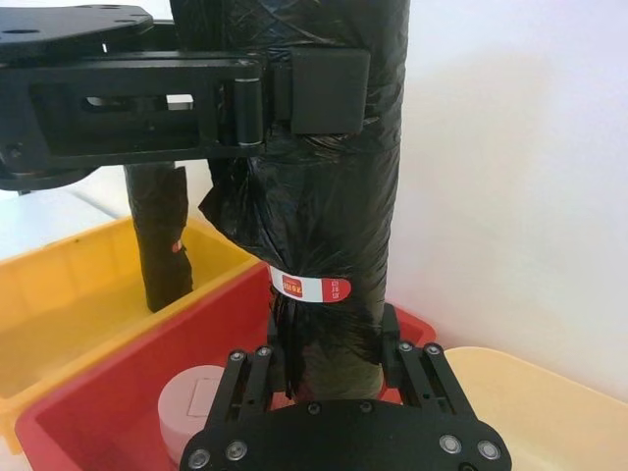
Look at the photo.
- How far from the camera would you say the spot at pixel column 102, row 387 is (centimeters)? Return JSON.
- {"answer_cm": 26.2}
- How far from the camera would you say the spot at pixel column 541, row 433 is (centimeters)? Return JSON.
- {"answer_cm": 28.9}
- How far from the camera would you say the spot at pixel column 305, row 365 is (centimeters)? Return JSON.
- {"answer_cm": 15.3}
- How far from the camera would you say the spot at pixel column 225, row 203 is (centimeters)? Return JSON.
- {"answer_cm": 13.4}
- How far from the camera would you say the spot at pixel column 523, row 102 is (centimeters)? Return JSON.
- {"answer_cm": 23.9}
